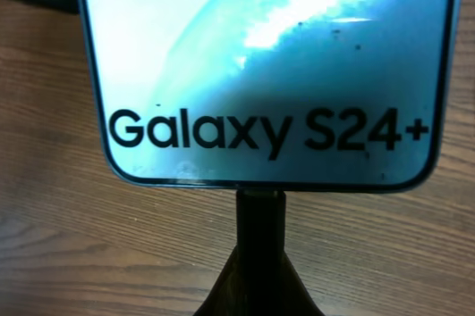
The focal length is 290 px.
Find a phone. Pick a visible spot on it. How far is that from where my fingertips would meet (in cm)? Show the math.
Where the fingertips would meet: pixel (265, 260), depth: about 9.5 cm
Phone: pixel (267, 91), depth: about 5.9 cm
Ahead = object depth - fingertip depth = 5.9 - 9.5 = -3.6 cm
Right of the fingertips: about 0.0 cm
Down from the fingertips: about -4.8 cm
Total distance = sqrt(ahead^2 + right^2 + down^2) = sqrt((-3.6)^2 + 0.0^2 + (-4.8)^2) = 6.0 cm
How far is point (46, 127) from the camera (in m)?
0.265
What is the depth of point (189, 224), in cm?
24.3
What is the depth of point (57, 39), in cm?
26.0
